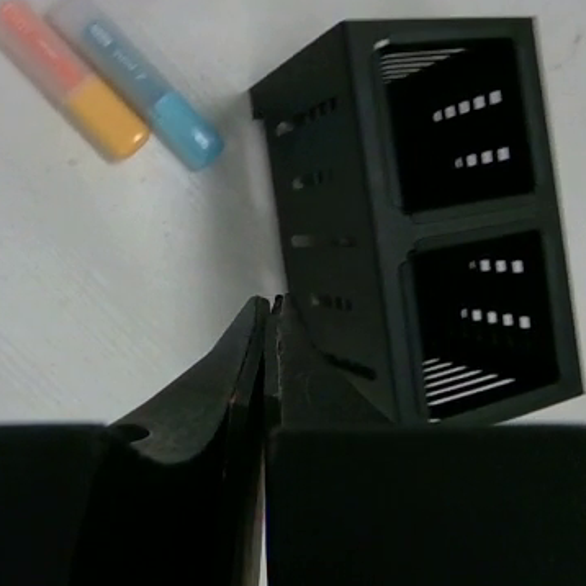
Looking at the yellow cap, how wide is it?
~2.6 centimetres

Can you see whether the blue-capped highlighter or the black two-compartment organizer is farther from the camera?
The black two-compartment organizer

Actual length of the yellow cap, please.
~4.5 centimetres

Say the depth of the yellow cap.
~34.3 centimetres

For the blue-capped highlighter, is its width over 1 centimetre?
Yes

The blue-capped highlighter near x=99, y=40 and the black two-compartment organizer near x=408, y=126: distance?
~18.9 centimetres

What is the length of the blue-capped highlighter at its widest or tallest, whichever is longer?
~11.9 centimetres

